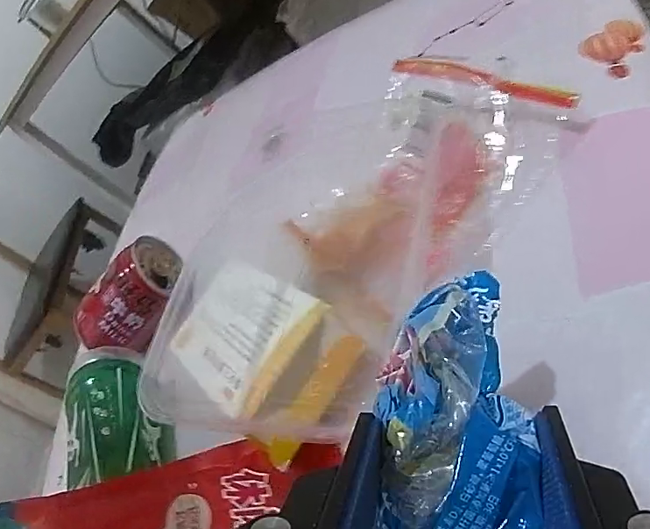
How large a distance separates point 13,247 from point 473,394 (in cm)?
169.5

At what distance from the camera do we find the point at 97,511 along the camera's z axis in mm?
242

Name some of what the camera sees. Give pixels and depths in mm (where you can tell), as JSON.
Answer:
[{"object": "crumpled blue wrapper", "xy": [452, 446], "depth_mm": 111}, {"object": "clear zip bag", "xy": [443, 175]}, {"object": "table", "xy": [636, 350], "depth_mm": 163}]

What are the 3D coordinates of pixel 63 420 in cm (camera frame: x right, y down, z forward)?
(-28.6, 15.4, 50.9)

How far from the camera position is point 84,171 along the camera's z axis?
118.4 cm

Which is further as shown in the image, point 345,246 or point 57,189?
point 57,189

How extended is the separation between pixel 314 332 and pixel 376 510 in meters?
0.14

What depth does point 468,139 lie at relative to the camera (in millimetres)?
267

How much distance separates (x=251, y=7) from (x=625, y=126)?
114.6 cm

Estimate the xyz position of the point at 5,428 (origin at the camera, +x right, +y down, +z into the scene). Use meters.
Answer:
(-1.014, 0.462, 1.397)

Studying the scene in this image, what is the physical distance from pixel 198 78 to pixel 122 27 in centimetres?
61.8

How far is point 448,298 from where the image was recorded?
0.13 meters

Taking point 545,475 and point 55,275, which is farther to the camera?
point 55,275

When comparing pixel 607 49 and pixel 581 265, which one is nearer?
pixel 581 265

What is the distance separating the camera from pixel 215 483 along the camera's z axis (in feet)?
0.81

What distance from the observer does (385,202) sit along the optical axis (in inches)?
11.72

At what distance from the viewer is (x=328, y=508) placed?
0.09m

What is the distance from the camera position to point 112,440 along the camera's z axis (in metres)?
0.29
